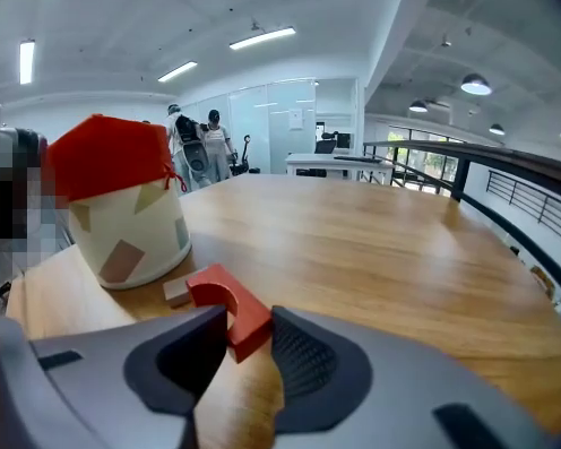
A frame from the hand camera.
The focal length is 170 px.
### Tell me the distance from the camera to the surface at (374, 279). Measure in mm. Tell me briefly.
The depth of the surface at (374, 279) is 206 mm.

### Tell me the distance from the camera to the tan block @ (178, 292). Measure in mm. Tell me briefly.
The depth of the tan block @ (178, 292) is 157 mm.

### Tell me the distance from the camera to the container @ (120, 215). Measure in mm. Tell me briefly.
The depth of the container @ (120, 215) is 136 mm.

### Tell me the distance from the camera to the surface at (132, 302). Measure in mm. Tell me briefly.
The depth of the surface at (132, 302) is 149 mm.

